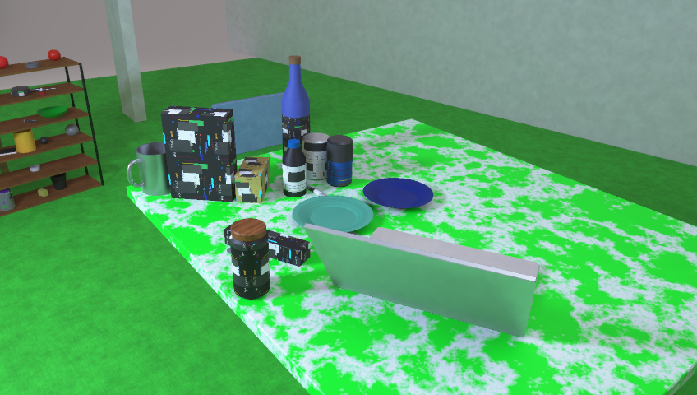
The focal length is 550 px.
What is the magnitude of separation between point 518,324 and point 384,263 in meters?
0.236

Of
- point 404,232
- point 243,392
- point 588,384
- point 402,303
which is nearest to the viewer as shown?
point 588,384

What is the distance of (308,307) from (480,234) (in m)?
0.453

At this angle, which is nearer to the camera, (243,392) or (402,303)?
(402,303)

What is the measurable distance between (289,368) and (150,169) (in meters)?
0.685

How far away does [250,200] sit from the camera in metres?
1.331

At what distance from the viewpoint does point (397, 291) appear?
0.947 m

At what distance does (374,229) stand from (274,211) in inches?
9.65

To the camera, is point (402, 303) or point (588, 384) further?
point (402, 303)

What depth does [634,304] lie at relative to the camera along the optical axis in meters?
1.007

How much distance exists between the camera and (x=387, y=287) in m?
0.947

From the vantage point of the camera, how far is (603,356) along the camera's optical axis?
0.882 meters

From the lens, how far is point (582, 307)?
0.997 m

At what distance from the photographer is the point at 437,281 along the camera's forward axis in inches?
33.36

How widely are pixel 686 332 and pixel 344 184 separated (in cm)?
80.4

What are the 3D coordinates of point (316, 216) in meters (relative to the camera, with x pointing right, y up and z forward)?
(-0.073, -0.044, 1.273)

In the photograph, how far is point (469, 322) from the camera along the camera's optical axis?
0.944 metres

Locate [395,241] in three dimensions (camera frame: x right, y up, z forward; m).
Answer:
(0.100, -0.093, 1.166)

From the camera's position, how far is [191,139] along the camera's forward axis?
4.184ft

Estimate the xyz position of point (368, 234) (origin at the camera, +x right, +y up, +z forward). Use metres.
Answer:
(0.044, -0.082, 1.212)

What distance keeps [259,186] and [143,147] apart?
317 millimetres

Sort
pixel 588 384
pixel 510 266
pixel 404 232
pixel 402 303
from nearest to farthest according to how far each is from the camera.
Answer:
pixel 588 384, pixel 402 303, pixel 510 266, pixel 404 232

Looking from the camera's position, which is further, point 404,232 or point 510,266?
point 404,232
